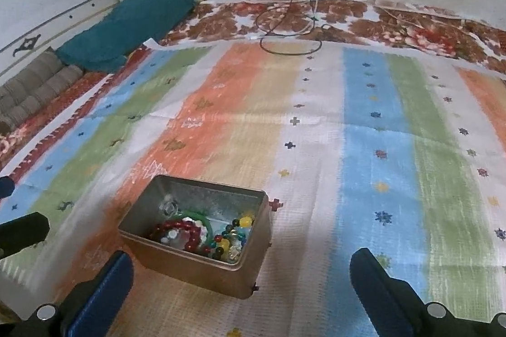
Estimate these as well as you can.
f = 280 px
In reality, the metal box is 11.0 centimetres wide.
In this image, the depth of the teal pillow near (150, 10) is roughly 88.4 centimetres.
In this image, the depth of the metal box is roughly 31.6 centimetres.
